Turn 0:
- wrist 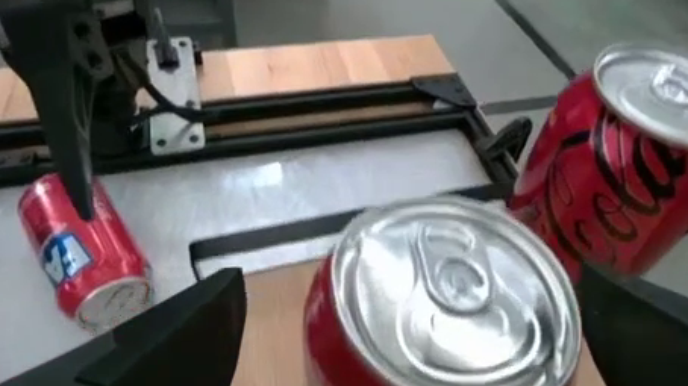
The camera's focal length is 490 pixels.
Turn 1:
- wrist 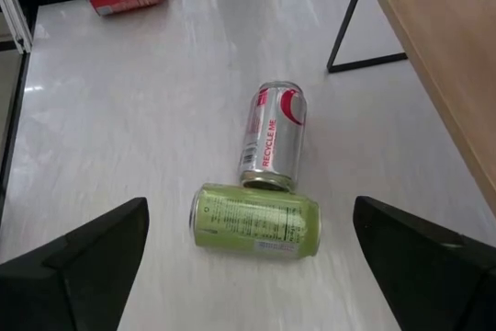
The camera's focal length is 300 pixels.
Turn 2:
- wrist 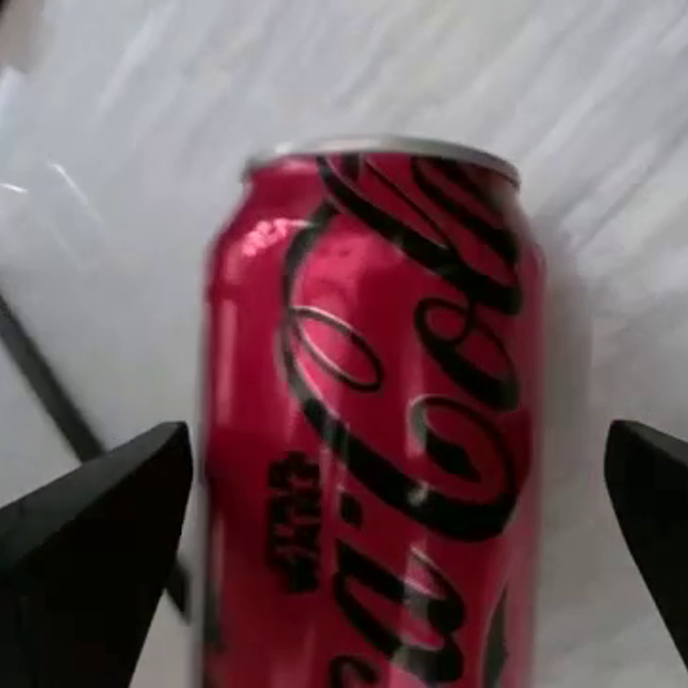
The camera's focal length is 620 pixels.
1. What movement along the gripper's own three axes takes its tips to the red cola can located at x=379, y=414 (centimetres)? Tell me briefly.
0.6 centimetres left, 1.4 centimetres up and 1.3 centimetres back.
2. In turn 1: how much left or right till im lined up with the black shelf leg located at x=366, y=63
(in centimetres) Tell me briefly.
About 18.4 centimetres right, I think.
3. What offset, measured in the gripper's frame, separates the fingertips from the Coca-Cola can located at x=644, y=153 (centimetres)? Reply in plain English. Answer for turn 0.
7.7 centimetres right, 2.0 centimetres up and 5.3 centimetres forward in the hand's frame.
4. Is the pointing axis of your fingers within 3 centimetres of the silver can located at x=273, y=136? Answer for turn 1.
no
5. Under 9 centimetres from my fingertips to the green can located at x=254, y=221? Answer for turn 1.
no
